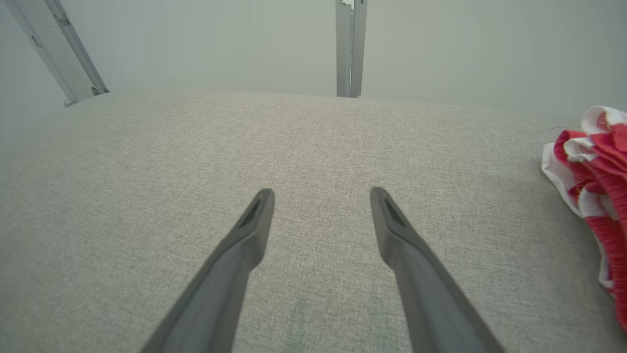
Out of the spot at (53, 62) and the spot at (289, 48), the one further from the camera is the spot at (53, 62).
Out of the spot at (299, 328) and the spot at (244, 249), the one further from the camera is the spot at (299, 328).
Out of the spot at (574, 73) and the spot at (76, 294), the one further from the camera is the spot at (574, 73).
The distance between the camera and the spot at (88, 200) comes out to 236 mm.
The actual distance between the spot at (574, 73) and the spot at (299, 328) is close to 793 mm.
